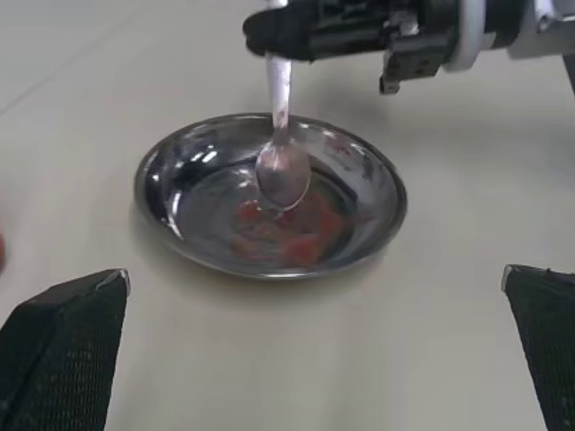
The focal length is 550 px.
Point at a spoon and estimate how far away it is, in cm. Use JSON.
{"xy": [281, 136], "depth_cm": 30.5}
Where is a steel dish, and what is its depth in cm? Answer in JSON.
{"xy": [369, 213], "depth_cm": 28.6}
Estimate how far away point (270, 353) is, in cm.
23.2
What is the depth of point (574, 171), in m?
0.36
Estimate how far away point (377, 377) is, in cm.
22.6
